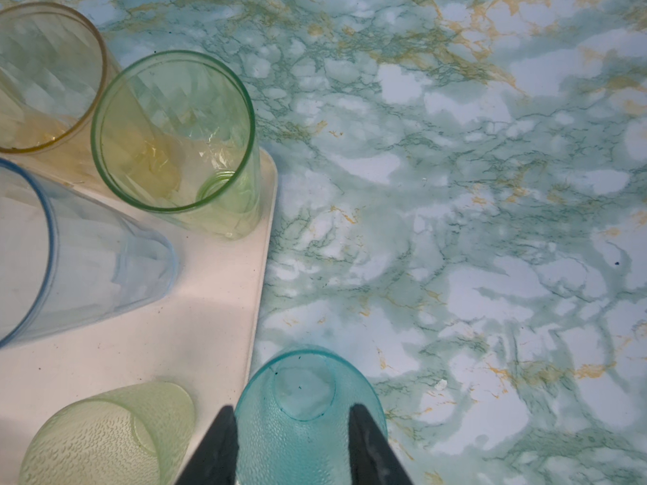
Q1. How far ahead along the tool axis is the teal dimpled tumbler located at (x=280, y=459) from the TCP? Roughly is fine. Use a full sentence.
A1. Moving straight along its axis, the tool tip reaches the level of the teal dimpled tumbler located at (x=280, y=459) after 4 cm.

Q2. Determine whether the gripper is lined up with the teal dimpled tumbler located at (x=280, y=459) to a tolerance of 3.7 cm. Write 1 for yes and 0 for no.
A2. 0

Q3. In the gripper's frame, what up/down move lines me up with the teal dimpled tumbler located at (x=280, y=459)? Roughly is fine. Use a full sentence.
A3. The up/down offset of the teal dimpled tumbler located at (x=280, y=459) from the tool axis, in gripper coordinates, is 8 cm down.

